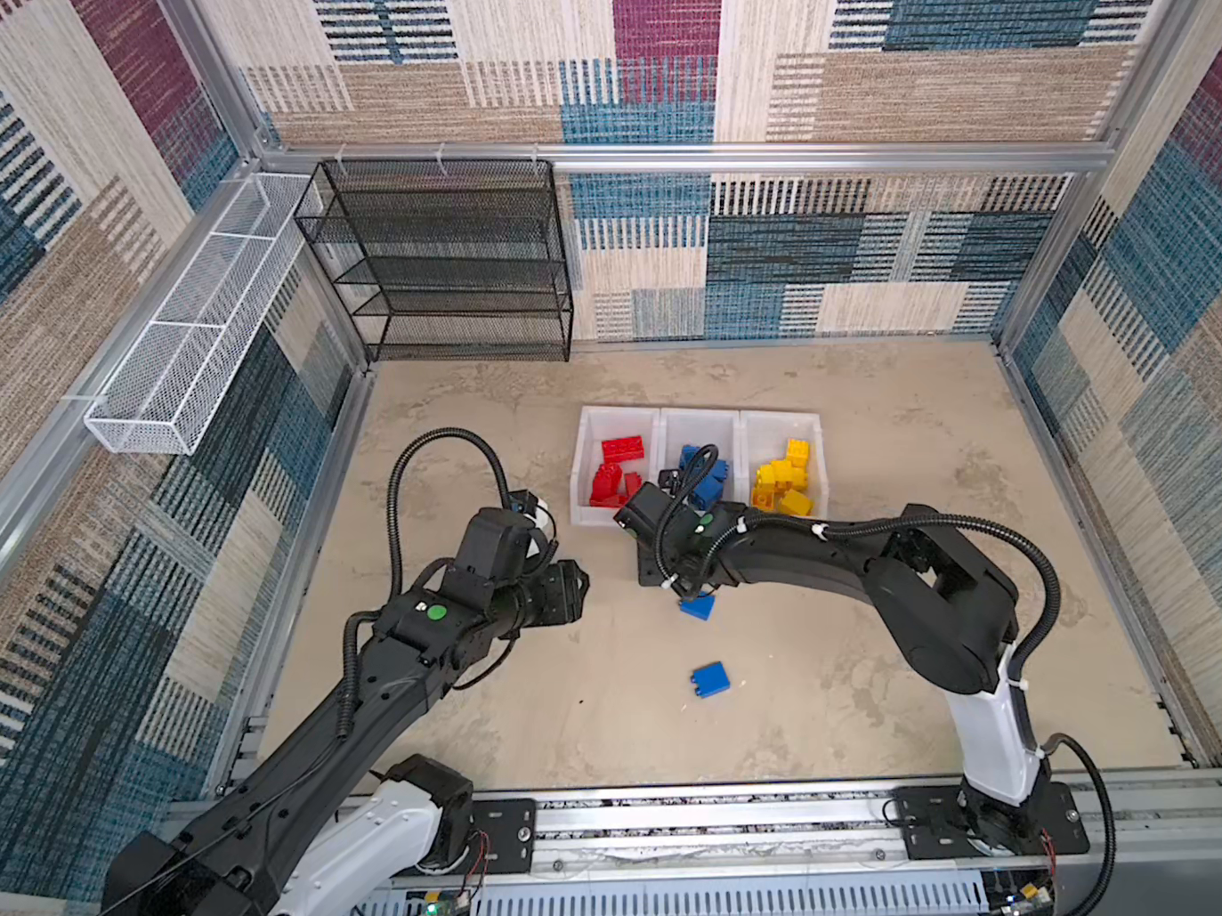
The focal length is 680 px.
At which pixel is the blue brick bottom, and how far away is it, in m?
(708, 680), 0.852 m
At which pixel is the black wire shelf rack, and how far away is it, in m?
(432, 260), 1.118 m
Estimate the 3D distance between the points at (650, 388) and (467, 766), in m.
0.627
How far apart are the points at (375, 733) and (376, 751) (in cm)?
1.9
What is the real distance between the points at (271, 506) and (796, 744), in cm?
79.6
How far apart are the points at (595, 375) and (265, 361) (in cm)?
50.4
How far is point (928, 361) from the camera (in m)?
1.219
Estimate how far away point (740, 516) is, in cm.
65.9
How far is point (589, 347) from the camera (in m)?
1.266
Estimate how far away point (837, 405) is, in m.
1.137
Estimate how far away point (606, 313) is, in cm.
121.2
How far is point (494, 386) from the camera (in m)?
1.176
